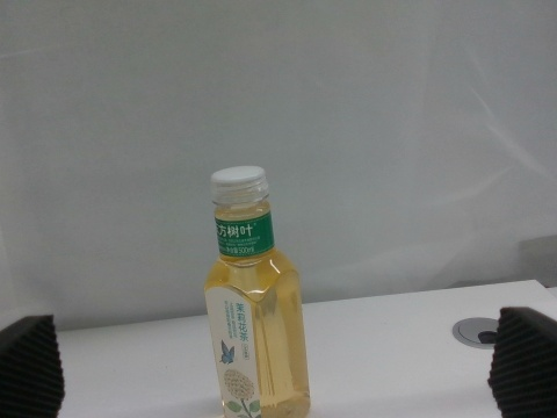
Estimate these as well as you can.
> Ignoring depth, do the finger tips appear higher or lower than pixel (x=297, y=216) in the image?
lower
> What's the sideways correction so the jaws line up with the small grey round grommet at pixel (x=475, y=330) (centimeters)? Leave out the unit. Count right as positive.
20.2
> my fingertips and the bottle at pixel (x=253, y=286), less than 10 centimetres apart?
no
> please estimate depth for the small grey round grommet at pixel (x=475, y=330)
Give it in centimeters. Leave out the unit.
50.8
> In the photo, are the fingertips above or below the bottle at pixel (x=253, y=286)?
below
